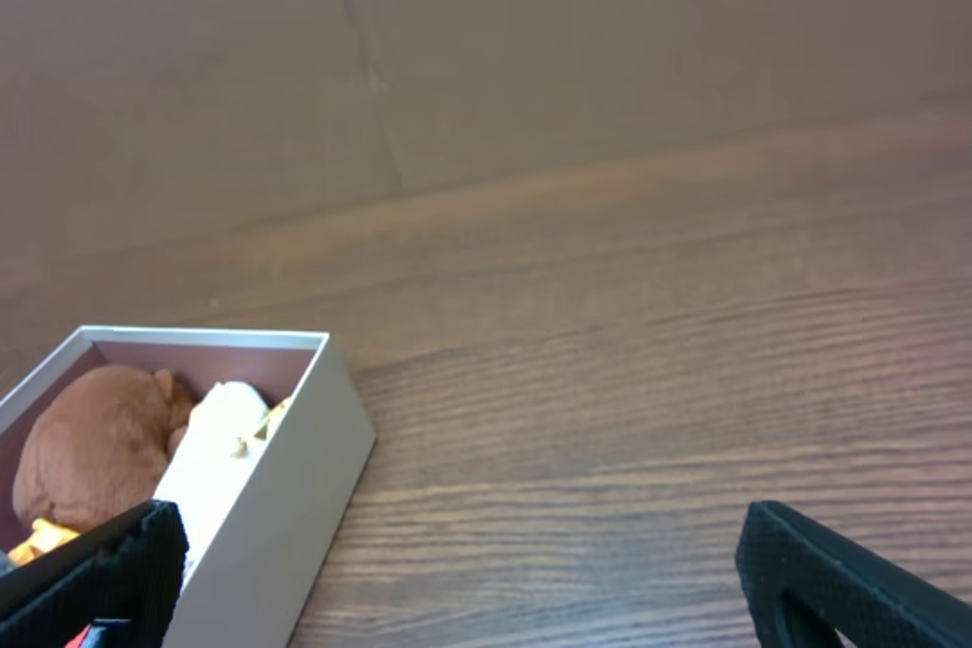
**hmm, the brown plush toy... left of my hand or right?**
left

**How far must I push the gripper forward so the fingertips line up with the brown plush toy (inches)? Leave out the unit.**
7.6

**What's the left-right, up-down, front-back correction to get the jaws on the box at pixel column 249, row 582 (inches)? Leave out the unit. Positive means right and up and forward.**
-3.6, -5.6, 4.5

